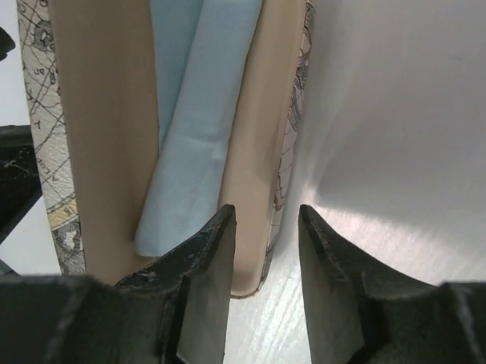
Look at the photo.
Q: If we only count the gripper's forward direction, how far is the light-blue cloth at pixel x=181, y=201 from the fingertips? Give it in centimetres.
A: 1.2 centimetres
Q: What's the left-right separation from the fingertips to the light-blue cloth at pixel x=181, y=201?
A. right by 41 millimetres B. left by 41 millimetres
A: B. left by 41 millimetres
